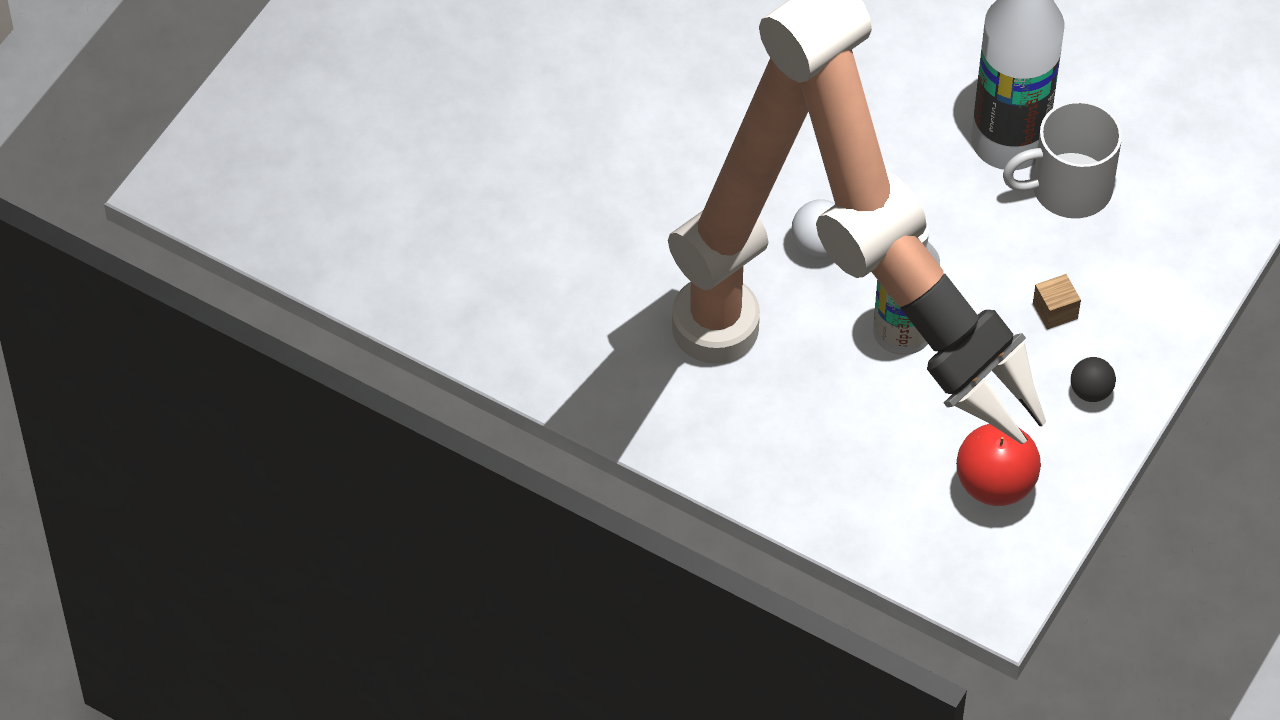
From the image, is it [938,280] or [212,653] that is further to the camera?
[212,653]

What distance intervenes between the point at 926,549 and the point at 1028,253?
35.1cm

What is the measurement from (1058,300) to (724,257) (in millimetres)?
350

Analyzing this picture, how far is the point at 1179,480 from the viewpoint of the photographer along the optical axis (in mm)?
4776

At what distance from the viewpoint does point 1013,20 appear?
3.895 m

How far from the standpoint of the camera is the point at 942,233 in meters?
4.026

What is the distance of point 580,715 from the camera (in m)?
3.935

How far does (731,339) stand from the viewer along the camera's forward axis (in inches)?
154.16

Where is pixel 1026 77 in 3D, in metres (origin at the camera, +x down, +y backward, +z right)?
(-0.269, -3.940, 0.368)

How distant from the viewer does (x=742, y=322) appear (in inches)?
154.58

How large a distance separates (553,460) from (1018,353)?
1.338 metres

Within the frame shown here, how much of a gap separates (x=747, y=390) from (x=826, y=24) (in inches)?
23.96

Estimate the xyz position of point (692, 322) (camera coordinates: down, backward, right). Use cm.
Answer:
(-3.6, -392.6, 5.0)

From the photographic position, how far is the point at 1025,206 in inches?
159.18

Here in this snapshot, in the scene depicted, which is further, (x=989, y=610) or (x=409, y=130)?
(x=409, y=130)

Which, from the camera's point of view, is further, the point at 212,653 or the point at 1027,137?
the point at 212,653

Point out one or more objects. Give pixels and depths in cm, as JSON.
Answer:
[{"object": "cube", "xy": [1056, 301], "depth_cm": 394.3}, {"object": "mug", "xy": [1072, 160], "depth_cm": 406.9}]

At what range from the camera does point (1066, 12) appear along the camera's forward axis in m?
4.174
